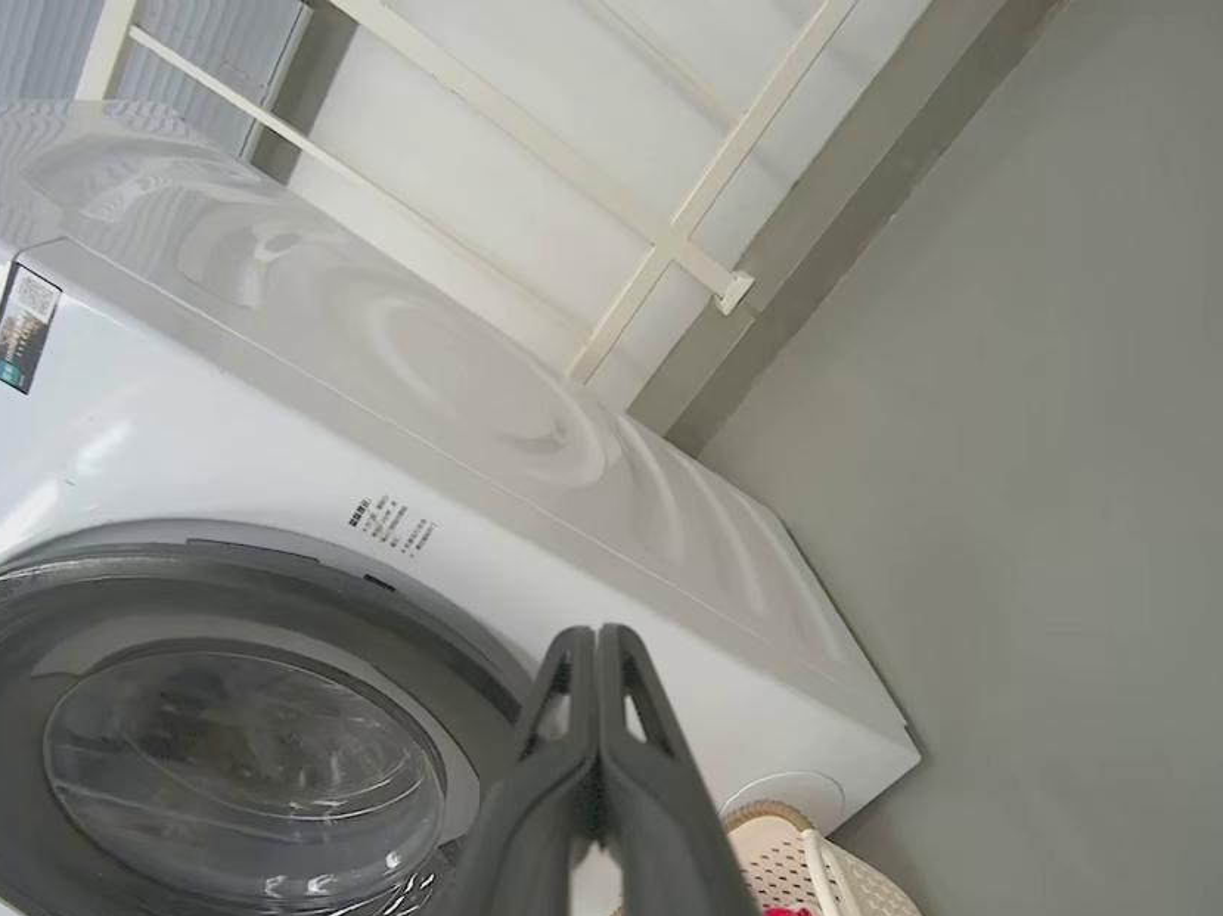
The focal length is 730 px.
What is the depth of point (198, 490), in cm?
42.2
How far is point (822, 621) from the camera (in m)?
0.626
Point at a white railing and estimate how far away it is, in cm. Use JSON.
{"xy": [663, 230], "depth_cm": 110.5}
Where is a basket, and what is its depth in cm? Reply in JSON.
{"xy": [851, 909], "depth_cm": 40.7}
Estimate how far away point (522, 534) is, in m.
0.443
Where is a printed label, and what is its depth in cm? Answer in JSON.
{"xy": [387, 521], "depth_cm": 43.5}
